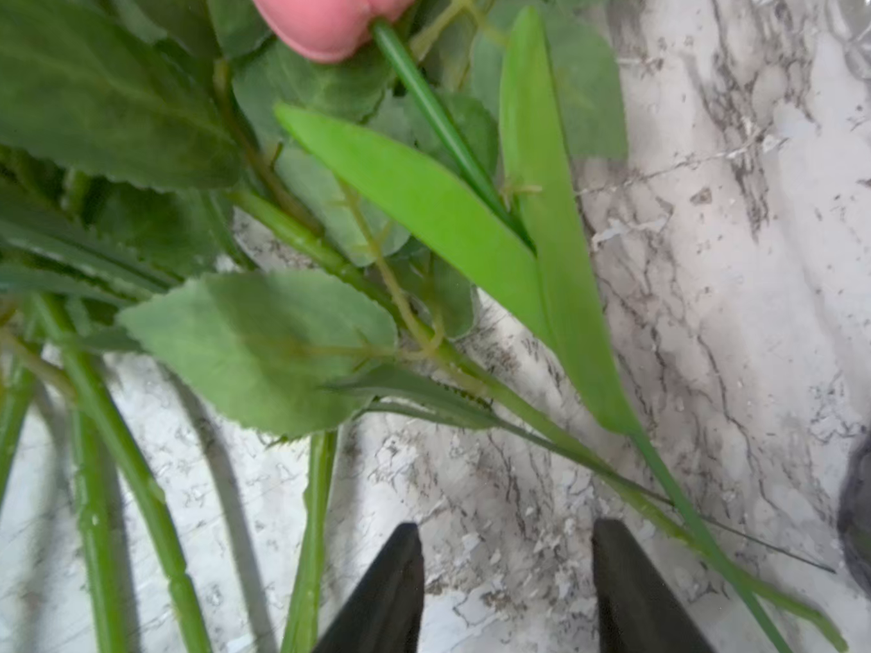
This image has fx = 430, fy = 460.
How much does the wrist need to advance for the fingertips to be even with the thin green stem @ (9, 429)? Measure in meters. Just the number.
0.014

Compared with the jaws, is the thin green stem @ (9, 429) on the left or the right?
left

